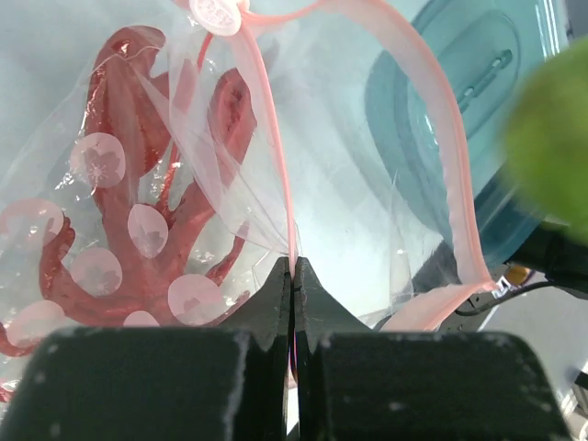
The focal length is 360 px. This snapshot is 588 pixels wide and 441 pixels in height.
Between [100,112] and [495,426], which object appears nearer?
[495,426]

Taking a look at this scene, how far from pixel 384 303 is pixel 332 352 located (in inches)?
14.62

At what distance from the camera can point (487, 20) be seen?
1.185 feet

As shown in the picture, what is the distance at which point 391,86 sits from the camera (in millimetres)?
314

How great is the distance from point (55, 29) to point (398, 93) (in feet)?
0.85

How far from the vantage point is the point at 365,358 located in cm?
3.1

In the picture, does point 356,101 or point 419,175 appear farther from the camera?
point 419,175

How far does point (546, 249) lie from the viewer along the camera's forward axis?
1.309ft

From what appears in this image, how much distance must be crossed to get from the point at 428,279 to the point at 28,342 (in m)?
0.37

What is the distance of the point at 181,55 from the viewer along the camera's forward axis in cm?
22.3

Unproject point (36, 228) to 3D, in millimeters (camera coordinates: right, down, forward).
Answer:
(-143, 4, 198)

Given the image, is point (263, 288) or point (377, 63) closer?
point (263, 288)

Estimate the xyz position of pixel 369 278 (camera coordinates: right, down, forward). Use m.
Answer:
(0.080, 0.058, 0.362)

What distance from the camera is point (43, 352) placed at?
32 mm

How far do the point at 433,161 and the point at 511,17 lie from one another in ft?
0.61

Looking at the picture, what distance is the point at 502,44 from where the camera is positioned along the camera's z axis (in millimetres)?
381

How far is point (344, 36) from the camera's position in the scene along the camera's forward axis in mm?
284
